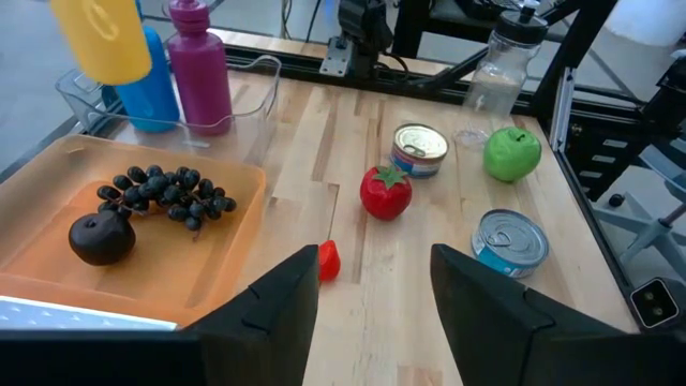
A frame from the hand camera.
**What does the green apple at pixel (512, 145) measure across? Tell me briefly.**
To grasp the green apple at pixel (512, 145), the gripper must open about 3 inches.

